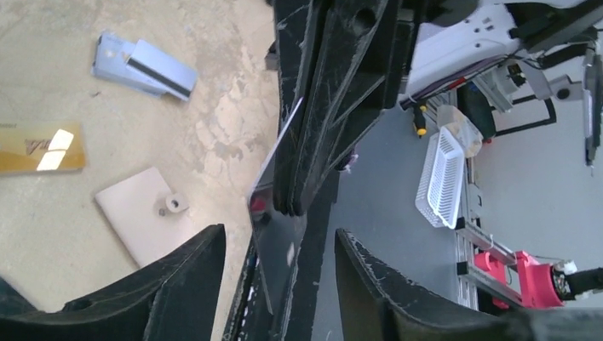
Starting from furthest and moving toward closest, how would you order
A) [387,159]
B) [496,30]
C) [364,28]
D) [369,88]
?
[387,159]
[496,30]
[369,88]
[364,28]

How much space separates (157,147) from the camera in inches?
18.14

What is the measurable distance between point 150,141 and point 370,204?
16.19 inches

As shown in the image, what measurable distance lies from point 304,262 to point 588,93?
546 mm

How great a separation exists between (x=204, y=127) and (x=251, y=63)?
0.170 m

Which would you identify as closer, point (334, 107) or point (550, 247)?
point (334, 107)

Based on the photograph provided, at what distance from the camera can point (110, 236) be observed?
15.36 inches

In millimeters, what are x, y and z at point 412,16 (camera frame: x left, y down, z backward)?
(-50, -70, -166)

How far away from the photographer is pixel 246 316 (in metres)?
0.458

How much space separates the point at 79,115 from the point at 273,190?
14.27 inches

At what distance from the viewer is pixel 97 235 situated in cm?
38.1

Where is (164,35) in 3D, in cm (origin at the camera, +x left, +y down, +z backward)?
(19.7, -19.5, -52.5)

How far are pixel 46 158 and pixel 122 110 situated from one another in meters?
0.108

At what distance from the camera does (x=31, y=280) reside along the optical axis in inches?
13.09

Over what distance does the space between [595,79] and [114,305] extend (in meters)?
0.775

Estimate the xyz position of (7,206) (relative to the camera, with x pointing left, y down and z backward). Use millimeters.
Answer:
(278, 34, -340)

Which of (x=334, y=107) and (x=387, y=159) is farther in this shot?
(x=387, y=159)

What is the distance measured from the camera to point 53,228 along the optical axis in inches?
14.07

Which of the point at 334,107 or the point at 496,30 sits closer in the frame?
the point at 334,107

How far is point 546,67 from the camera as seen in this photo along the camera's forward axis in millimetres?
772

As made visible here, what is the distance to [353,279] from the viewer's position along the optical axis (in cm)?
9.9

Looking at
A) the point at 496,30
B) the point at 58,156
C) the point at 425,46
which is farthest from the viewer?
the point at 425,46

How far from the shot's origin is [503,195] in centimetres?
262.1
